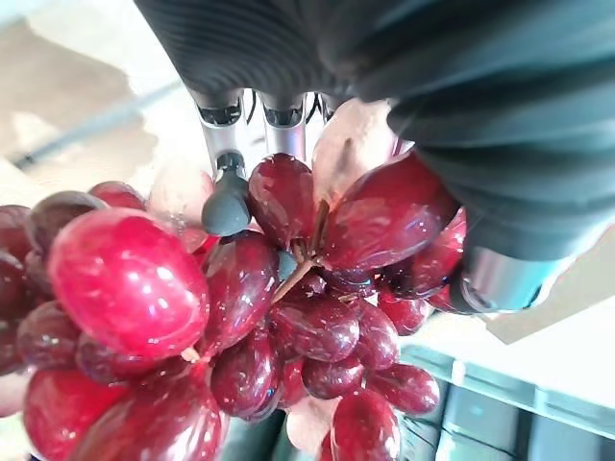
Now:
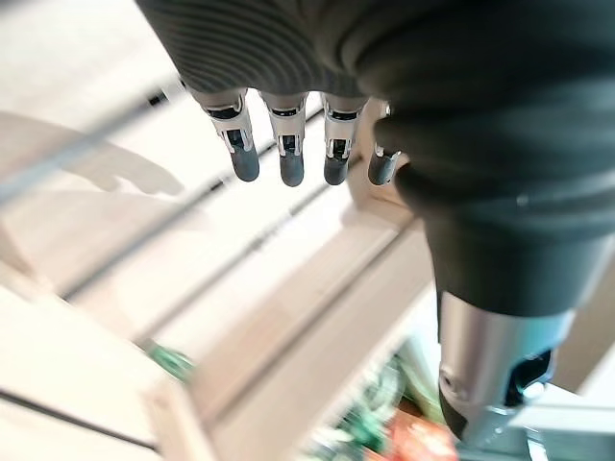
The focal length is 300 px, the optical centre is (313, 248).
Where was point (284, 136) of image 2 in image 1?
moved
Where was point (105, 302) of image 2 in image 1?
[60, 182]
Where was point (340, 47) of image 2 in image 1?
on the gripper
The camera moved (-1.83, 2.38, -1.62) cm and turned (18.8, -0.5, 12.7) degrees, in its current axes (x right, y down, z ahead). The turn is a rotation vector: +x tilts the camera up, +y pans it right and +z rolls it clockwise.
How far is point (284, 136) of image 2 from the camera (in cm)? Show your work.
Match in image 1: it moved, so can't triangulate
Depth by eye ≈ 15.8 cm
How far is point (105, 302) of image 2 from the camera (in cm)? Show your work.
Match in image 1: (60, 182)
Lens distortion: small
Corrected for the turn = (60, 182) rotated by (-18.8, 0.5, -12.7) degrees = (64, 338)
Disparity in x = 64 − 105 = -41 px
Pixels from centre = 64 − 313 = -249 px
Depth = (focal length × move right − pixels from centre × move ahead) / disparity = (300 × (-1.83) − (-249) × (-1.62)) / (-41) = (-549 − 403.38) / (-41) = -952.38 / (-41) = 23.2 cm
